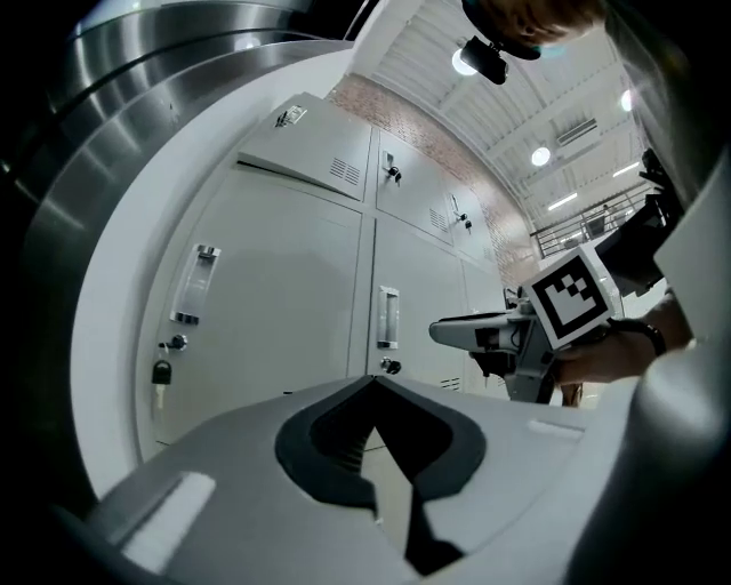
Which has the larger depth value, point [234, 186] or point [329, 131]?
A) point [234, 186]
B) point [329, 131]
B)

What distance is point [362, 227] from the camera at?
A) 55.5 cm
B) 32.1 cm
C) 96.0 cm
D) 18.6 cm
B)

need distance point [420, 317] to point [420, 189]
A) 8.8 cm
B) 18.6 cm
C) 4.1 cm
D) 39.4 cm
D)

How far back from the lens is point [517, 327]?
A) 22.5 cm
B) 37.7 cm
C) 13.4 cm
C)

